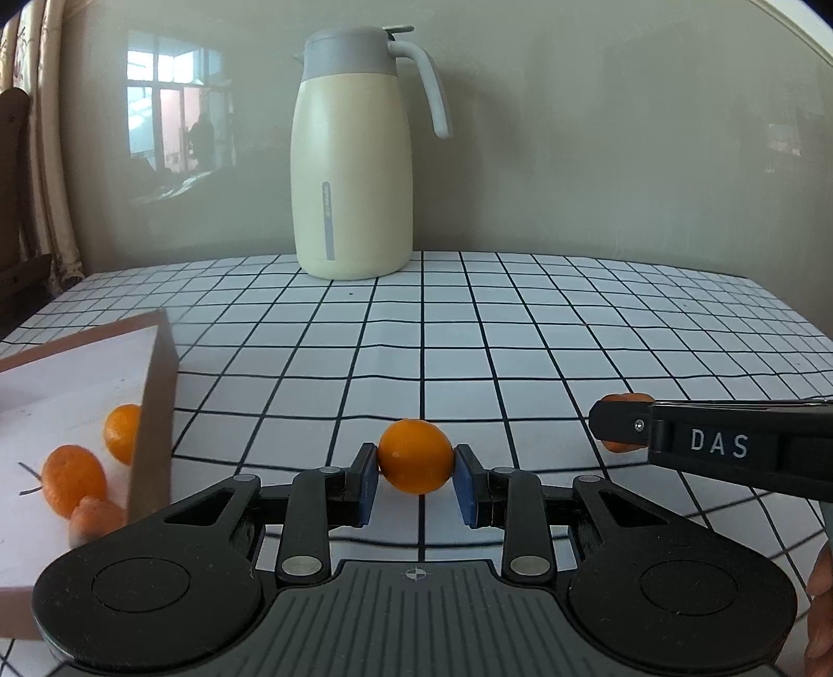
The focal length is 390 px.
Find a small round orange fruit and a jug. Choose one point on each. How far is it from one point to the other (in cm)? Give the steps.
Small round orange fruit: pixel (415, 452), depth ≈ 13.8 cm
Jug: pixel (351, 175), depth ≈ 33.8 cm
Offset across the image ≈ 21.8 cm
Depth offset = 33.8 - 13.8 = 20.0 cm
Distance = √(offset across the image² + depth offset²) = √(21.8² + 20.0²) = 29.6 cm
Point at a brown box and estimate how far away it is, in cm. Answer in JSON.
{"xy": [85, 377], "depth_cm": 21.6}
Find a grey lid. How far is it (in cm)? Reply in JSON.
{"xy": [342, 50], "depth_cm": 27.9}
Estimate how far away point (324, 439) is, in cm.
20.3
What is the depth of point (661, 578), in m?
0.050
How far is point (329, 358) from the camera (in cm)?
27.1
